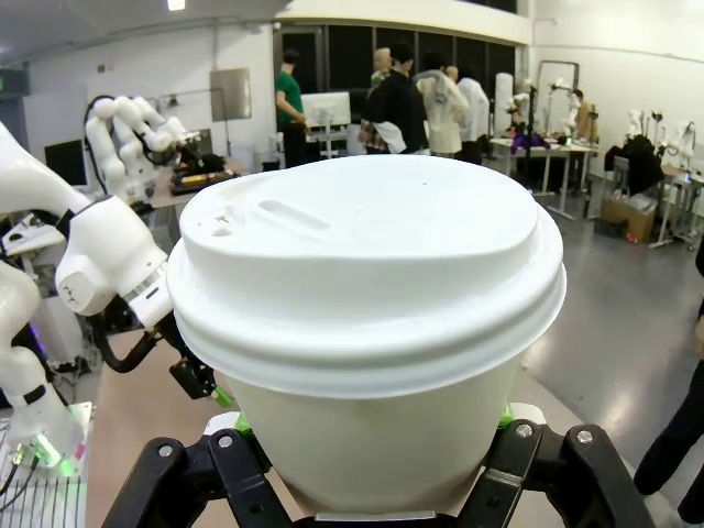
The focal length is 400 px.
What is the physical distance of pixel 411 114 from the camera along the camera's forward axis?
2.798 m

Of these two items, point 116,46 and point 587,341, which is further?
point 116,46

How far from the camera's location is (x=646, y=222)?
3301 millimetres

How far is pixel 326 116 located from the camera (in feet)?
14.795

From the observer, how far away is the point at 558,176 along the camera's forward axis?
453.1 cm

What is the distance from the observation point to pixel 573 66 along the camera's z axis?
526.1 centimetres

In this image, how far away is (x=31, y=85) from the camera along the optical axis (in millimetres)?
3907

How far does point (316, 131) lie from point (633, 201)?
3.760 meters

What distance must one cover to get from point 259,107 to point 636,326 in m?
5.299

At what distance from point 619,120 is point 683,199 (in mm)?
2038

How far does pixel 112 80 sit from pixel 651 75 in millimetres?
7648

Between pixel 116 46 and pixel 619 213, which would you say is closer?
pixel 619 213

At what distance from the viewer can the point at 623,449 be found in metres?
1.356

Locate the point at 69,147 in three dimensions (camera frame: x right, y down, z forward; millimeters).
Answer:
(-2004, -891, 2241)

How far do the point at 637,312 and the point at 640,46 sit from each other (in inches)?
179.60

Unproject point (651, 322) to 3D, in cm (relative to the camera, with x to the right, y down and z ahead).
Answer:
(203.4, 33.5, 216.6)

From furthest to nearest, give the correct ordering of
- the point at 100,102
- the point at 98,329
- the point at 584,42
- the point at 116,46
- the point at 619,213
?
1. the point at 584,42
2. the point at 116,46
3. the point at 619,213
4. the point at 100,102
5. the point at 98,329

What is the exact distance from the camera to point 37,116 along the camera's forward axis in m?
3.887

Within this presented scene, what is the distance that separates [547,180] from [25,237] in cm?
517.5

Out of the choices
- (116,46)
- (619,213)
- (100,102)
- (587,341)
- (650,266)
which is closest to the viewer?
(100,102)

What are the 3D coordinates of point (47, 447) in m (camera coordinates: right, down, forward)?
(-0.648, 0.370, 0.614)

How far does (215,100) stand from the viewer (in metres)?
5.096

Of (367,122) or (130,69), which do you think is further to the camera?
(130,69)
